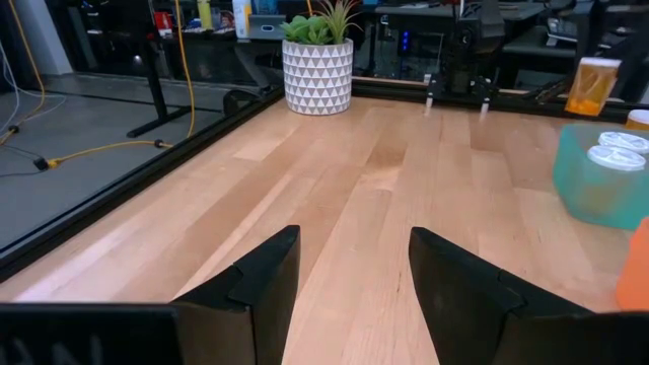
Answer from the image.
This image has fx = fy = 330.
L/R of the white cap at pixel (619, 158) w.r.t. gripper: right
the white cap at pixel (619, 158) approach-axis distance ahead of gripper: 21 centimetres
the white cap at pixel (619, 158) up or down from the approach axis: down
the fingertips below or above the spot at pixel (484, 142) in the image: below
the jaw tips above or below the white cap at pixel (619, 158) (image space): below
